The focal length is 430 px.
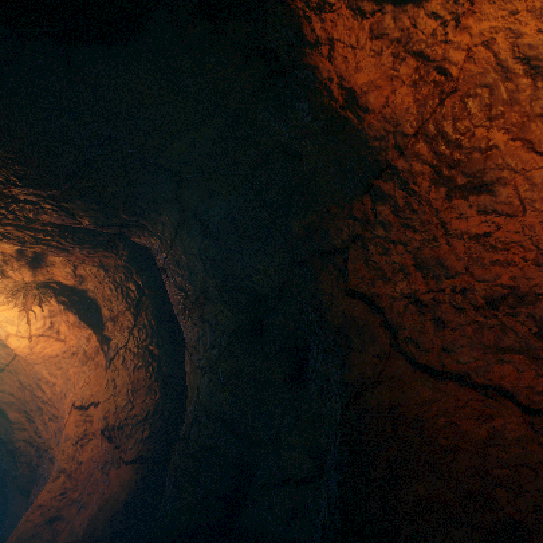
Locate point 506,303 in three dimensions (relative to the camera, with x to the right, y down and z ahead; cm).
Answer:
(203, 29, 362)

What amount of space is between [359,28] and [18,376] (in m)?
10.5

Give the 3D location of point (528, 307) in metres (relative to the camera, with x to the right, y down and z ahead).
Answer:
(2.17, 0.31, 3.52)

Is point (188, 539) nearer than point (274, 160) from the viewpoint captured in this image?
Yes

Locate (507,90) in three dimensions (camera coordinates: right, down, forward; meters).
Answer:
(1.99, -1.51, 3.69)

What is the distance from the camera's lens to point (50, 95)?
4.94 meters

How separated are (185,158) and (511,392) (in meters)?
4.72

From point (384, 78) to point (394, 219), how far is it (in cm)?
127

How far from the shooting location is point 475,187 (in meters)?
3.84

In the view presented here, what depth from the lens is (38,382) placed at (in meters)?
9.80

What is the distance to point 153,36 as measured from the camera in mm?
4611

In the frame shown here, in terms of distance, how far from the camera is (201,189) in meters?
6.11

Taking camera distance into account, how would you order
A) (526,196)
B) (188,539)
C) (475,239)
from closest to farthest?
1. (526,196)
2. (475,239)
3. (188,539)

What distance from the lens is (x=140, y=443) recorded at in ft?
21.7

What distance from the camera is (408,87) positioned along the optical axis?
4.03 m

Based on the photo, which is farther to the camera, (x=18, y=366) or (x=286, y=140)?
(x=18, y=366)

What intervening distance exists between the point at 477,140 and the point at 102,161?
14.9 ft

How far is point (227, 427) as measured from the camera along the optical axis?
18.1 ft

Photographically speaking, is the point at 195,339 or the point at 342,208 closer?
the point at 342,208

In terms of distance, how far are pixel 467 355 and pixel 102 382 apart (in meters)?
7.00

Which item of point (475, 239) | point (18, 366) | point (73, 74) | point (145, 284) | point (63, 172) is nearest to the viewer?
point (475, 239)

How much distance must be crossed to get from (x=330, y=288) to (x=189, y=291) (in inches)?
109

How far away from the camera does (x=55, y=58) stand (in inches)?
183
